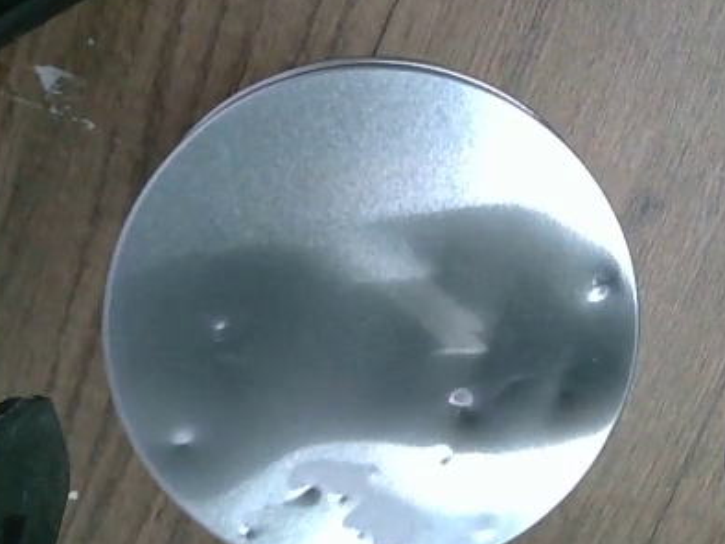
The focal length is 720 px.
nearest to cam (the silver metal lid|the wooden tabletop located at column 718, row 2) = the silver metal lid
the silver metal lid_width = 8.3 centimeters
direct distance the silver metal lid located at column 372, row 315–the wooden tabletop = 15.5 centimeters
